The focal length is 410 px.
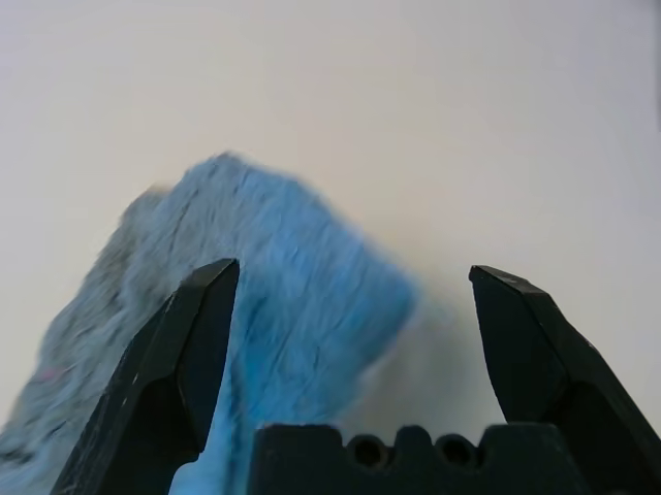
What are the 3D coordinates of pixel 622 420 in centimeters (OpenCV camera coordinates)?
(5.2, 3.0, 7.0)

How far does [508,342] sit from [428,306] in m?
0.101

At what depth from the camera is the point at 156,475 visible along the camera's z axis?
0.075 meters

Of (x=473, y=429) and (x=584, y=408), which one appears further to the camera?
(x=473, y=429)

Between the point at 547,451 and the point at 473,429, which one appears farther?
the point at 473,429

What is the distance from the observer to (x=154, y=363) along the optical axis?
0.075 metres

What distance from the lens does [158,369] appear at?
74 mm

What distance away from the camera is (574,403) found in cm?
7.9

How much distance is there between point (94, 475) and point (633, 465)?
0.281 ft

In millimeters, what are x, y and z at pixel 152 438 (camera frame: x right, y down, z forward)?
(-31, 35, 73)

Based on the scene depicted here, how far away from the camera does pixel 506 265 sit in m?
0.216

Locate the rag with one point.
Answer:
(280, 310)

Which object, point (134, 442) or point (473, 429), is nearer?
point (134, 442)

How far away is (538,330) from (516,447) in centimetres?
3.6

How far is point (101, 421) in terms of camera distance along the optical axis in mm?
66

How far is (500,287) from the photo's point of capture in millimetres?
109

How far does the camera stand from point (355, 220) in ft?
0.695
